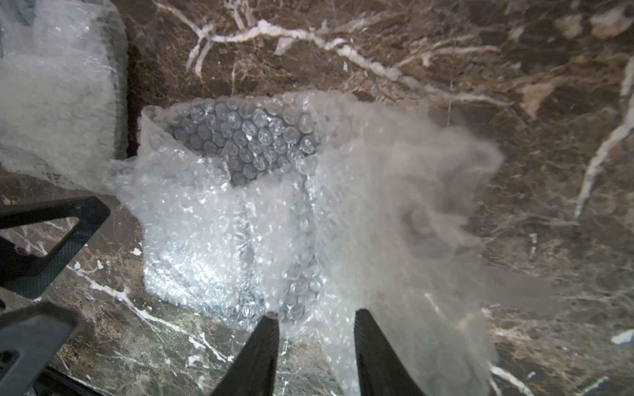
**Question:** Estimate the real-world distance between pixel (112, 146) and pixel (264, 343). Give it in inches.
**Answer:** around 7.1 inches

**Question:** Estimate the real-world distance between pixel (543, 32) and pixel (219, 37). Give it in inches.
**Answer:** around 7.0 inches

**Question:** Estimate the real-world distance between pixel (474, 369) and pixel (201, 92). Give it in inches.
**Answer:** around 10.1 inches

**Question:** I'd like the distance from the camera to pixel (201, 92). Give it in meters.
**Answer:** around 0.159 meters

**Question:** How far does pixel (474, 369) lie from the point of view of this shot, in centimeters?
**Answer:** around 14.5 centimeters

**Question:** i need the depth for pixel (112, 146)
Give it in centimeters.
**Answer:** around 16.4 centimeters

